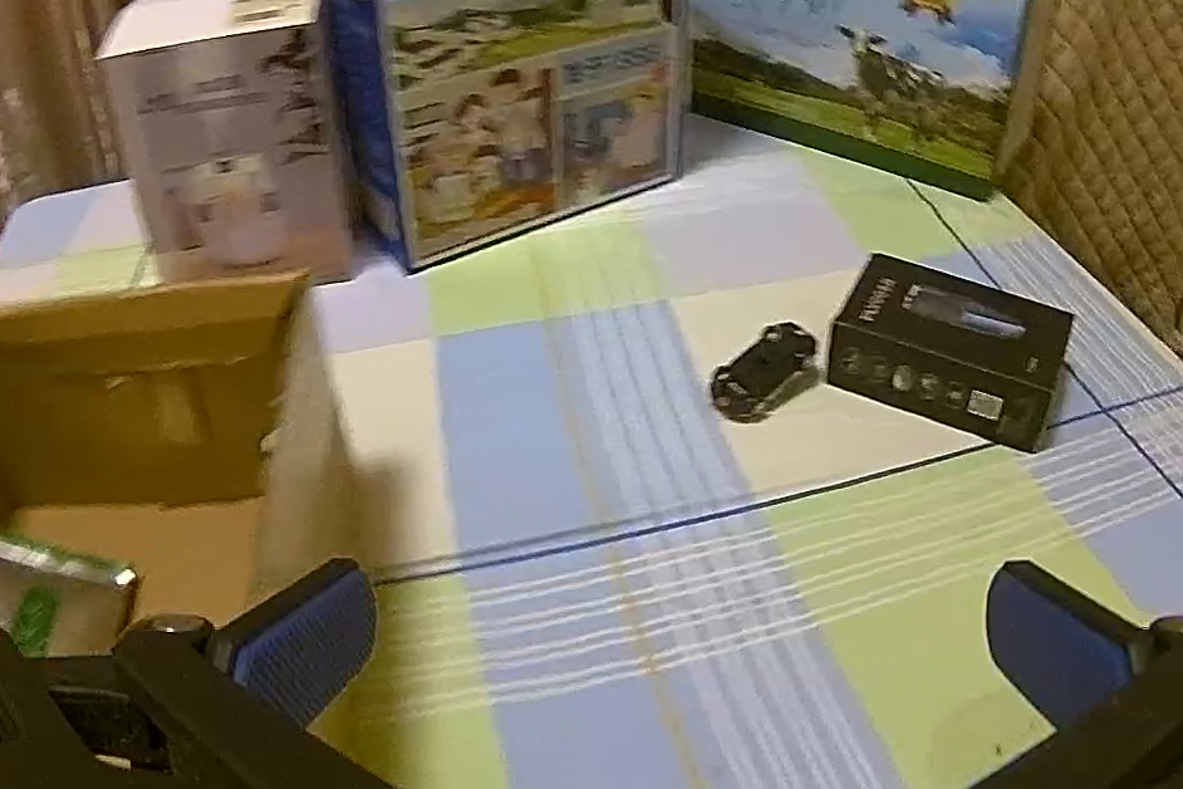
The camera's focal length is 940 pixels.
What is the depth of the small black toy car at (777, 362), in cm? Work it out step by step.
Actual size: about 6.8 cm
Edge pixels: (720, 411), (811, 334)
Apparent size = sqrt((811 - 720)^2 + (411 - 334)^2) = 119 px
Depth = focal length * actual size / apparent size = 940 * 6.8 / 119 = 53.7 cm
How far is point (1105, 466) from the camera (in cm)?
48.0
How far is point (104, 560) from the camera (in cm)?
37.0
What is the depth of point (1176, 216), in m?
1.019
